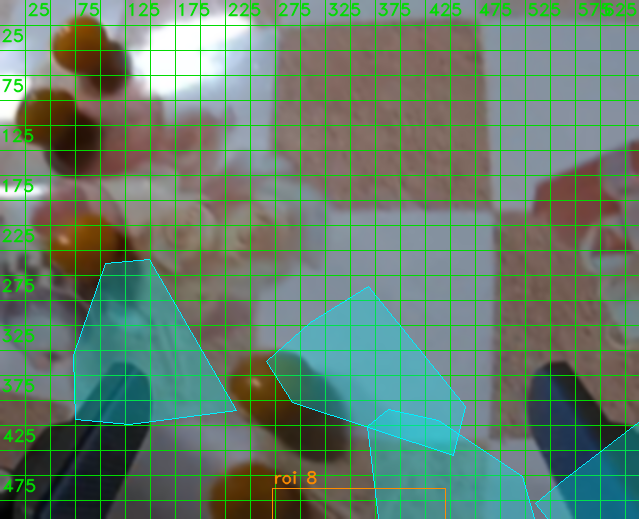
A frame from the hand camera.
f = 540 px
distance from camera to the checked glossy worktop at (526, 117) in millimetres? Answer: 148 millimeters.
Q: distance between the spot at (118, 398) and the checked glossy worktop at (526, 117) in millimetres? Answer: 132 millimeters.
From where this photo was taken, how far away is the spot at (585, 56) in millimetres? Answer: 147 millimeters.
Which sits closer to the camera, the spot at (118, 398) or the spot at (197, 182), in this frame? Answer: The spot at (118, 398).
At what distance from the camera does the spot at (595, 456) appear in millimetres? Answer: 79 millimeters.
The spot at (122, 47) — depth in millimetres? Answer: 182 millimeters.
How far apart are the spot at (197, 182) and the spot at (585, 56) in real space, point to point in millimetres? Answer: 130 millimeters.
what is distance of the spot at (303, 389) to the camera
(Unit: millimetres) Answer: 134 millimeters.
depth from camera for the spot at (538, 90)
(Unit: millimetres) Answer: 148 millimeters.
